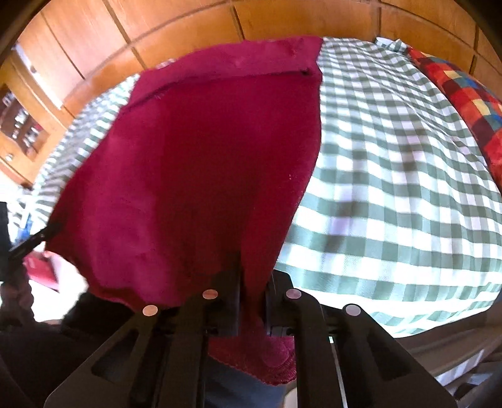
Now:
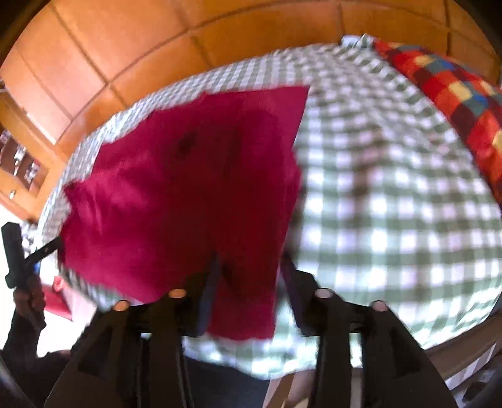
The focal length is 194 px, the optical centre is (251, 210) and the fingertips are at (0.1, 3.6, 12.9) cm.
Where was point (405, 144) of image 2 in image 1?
[438, 138]
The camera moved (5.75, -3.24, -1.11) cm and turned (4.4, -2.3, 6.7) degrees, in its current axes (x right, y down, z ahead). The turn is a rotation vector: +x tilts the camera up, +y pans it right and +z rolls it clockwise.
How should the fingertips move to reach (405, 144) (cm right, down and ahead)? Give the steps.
In image 1: (438, 138)
Lens distortion: too large to triangulate
Depth ≈ 14.1 cm
Right of the camera ≈ 15.5 cm
Down from the camera ≈ -6.6 cm
Offset = (right, down, depth) - fingertips = (15.5, -6.6, 14.1) - (0.1, 3.6, 12.9) = (15.4, -10.2, 1.2) cm
Would the fingertips close on that exact spot? no
